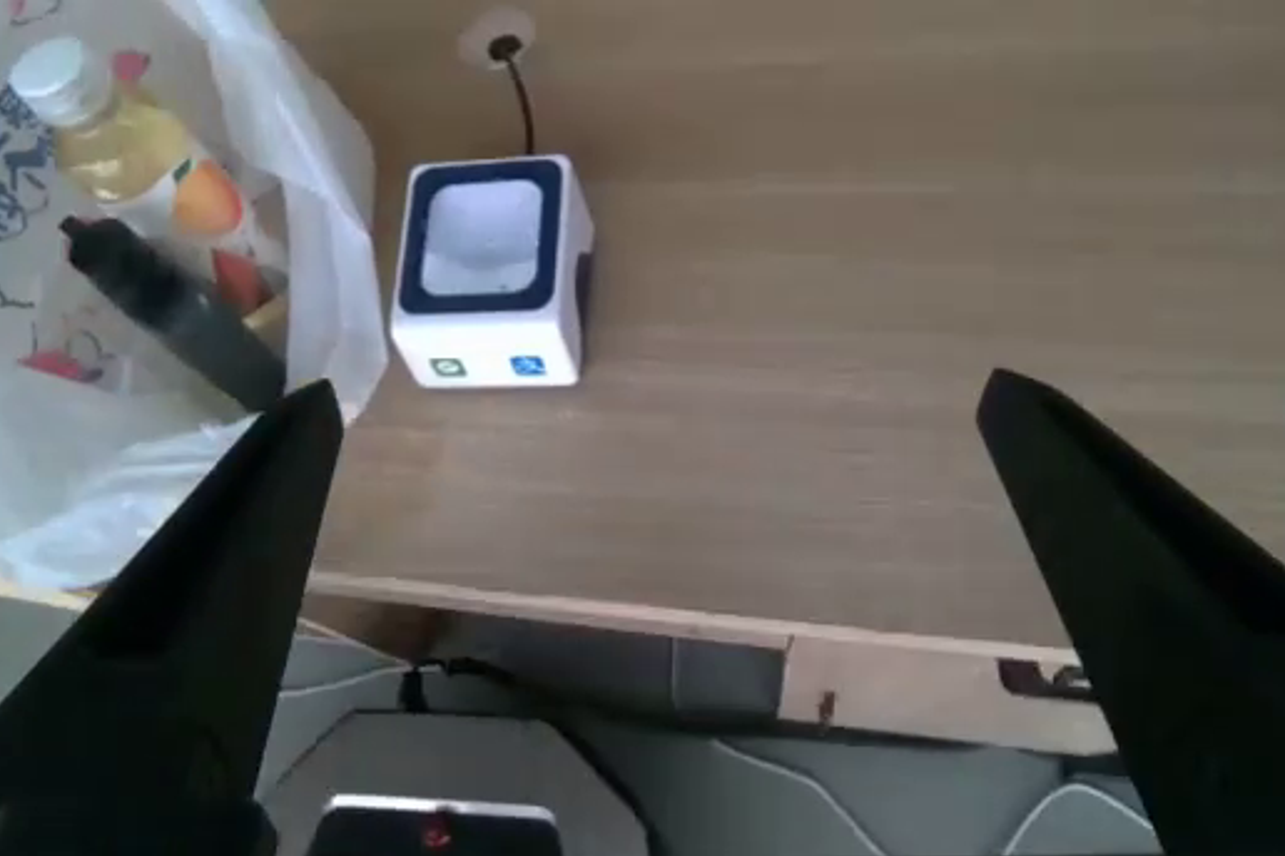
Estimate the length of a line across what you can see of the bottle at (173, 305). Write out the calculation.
Real size ≈ 3.1 cm
Endpoints: (153, 331), (192, 283)
Size in the image = sqrt((192 - 153)^2 + (331 - 283)^2) = 62 px
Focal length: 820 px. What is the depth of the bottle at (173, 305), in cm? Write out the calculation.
Distance = focal length * real size / size in the image = 820 * 3.1 / 62 = 41.0 cm
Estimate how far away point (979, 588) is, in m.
0.379
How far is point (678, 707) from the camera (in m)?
1.041
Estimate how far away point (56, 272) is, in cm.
50.1
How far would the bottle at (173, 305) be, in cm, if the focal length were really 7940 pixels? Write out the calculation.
Distance = focal length * real size / size in the image = 7940 * 3.1 / 62 = 397.0 cm
